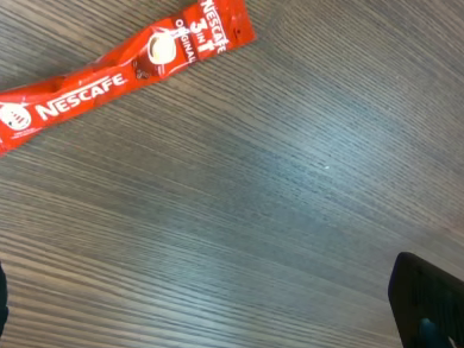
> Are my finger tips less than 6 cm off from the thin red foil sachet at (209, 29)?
No.
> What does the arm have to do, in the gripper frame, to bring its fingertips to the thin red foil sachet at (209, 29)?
Right: 0.7 cm, then up: 3.4 cm, then forward: 14.0 cm.
